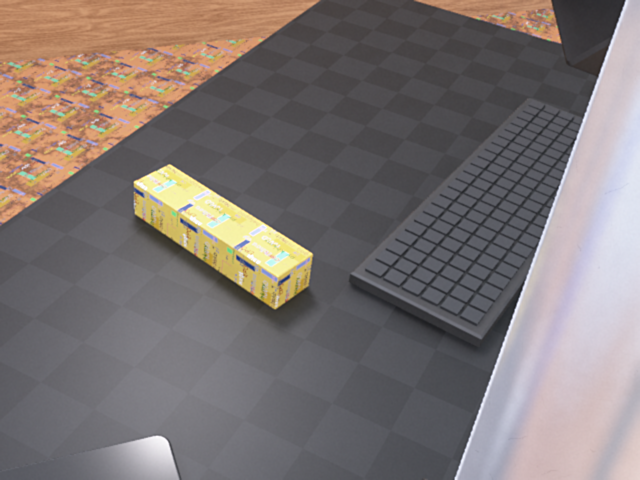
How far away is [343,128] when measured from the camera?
3.179 ft

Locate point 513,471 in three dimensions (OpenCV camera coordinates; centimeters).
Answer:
(7.1, 8.5, 30.7)

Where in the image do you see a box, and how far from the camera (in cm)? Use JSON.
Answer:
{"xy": [223, 235], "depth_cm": 73.2}

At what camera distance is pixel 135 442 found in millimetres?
590

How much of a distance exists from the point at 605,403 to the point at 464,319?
1.446ft

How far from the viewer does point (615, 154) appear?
25.2cm

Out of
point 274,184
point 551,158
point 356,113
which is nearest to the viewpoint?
point 274,184

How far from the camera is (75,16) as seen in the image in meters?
2.908

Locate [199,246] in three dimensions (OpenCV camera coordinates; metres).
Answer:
(-0.108, 0.006, 0.755)

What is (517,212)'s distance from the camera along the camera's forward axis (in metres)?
0.846

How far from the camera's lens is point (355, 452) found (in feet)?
2.015

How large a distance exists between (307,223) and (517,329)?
0.528 meters

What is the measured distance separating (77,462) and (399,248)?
348mm

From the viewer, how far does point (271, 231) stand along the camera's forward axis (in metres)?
0.743

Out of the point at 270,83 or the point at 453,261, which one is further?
the point at 270,83

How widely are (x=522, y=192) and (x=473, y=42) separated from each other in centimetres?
39.2

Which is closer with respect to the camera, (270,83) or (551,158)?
(551,158)

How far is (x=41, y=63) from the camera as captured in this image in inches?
115.03
